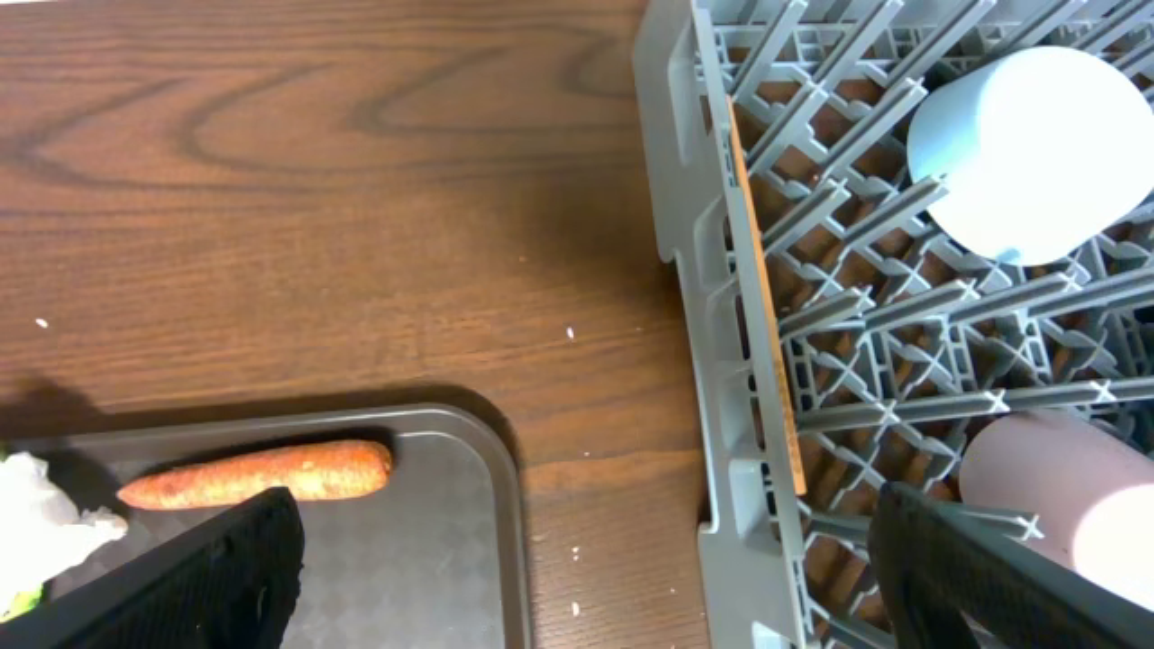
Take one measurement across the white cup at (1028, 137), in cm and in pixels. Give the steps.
Physical span ≈ 10.2 cm
Edge pixels: (992, 64), (1081, 243)
Span in pixels = √((1081 − 992)² + (243 − 64)²) = 200 px
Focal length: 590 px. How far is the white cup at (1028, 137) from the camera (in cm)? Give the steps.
Distance = focal length × physical span ÷ span in pixels = 590 × 10.2 ÷ 200 = 30.1 cm
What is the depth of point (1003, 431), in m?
0.306
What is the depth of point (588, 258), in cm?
35.6
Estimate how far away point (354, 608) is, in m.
0.299
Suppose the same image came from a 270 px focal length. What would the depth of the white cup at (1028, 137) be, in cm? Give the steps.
Distance = focal length × physical span ÷ span in pixels = 270 × 10.2 ÷ 200 = 13.8 cm
